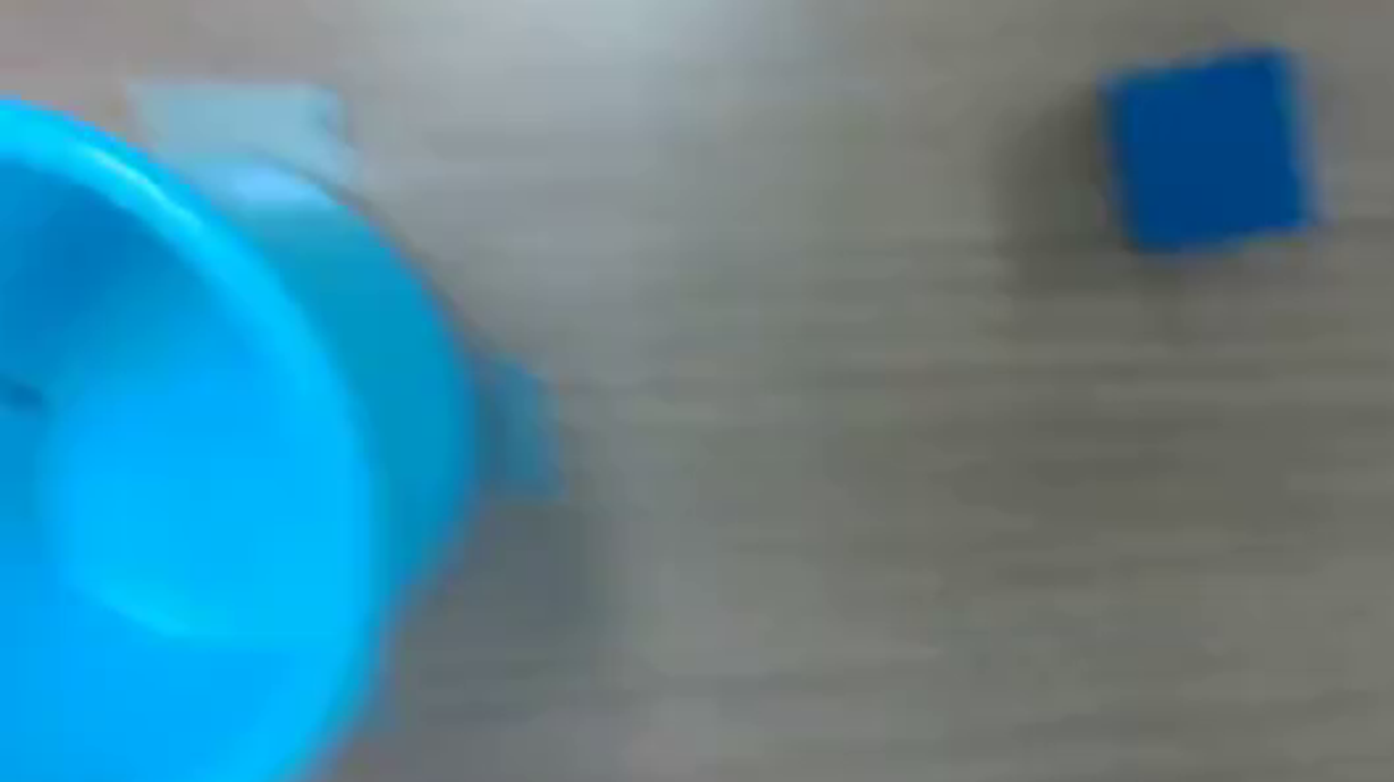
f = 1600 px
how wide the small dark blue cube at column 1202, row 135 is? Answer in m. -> 0.027 m.
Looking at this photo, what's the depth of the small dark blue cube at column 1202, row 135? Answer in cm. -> 23.3 cm.
